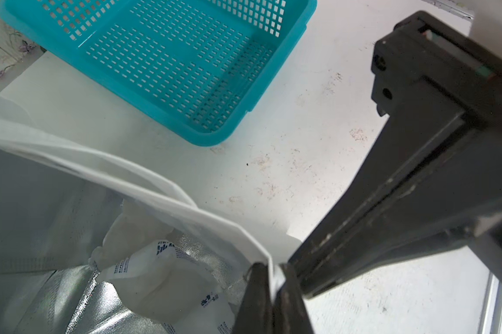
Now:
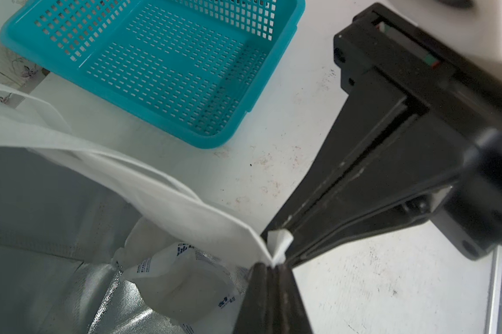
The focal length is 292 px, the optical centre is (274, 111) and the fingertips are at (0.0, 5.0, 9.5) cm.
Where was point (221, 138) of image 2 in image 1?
[219, 136]
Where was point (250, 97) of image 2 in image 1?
[253, 94]
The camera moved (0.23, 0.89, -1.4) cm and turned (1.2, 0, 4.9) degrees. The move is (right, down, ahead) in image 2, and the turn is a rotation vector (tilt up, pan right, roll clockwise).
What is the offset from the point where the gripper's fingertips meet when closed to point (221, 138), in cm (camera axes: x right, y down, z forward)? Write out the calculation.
Match in image 1: (219, 136)
Lens distortion: small
Without the rotation = (219, 136) rotated by (-1.2, 0, -4.9) degrees = (221, 147)
Disparity in y = 147 − 138 = 9 px, too small to triangulate
Estimated depth ≈ 32.0 cm
Right of the camera ≈ -5.9 cm
Down from the camera ≈ 2.7 cm
From the fingertips = (right, down, depth) − fingertips = (-5.9, 2.7, 32.0) − (0.0, 5.0, 9.5) = (-5.9, -2.3, 22.5) cm
Between the fingers? no
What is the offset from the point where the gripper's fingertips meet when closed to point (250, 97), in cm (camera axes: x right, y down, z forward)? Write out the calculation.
Match in image 1: (253, 94)
Lens distortion: small
Without the rotation = (253, 94) rotated by (-1.2, 0, -4.9) degrees = (252, 102)
Disparity in y = 102 − 97 = 5 px, too small to triangulate
Estimated depth ≈ 34.5 cm
Right of the camera = (x − centre x) × depth / focal length = (250 − 274) × 34.5 / 292 = -2.8 cm
Down from the camera = (y − centre y) × depth / focal length = (97 − 111) × 34.5 / 292 = -1.7 cm
From the fingertips = (right, down, depth) − fingertips = (-2.8, -1.7, 34.5) − (0.0, 5.0, 9.5) = (-2.8, -6.7, 25.0) cm
Between the fingers? no
